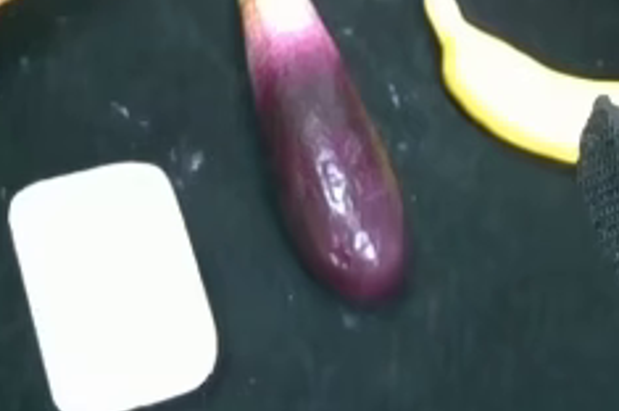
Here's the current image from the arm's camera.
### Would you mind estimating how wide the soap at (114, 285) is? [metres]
About 0.061 m.

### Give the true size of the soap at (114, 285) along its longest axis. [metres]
About 0.086 m.

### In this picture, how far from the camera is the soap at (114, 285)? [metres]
About 0.296 m.

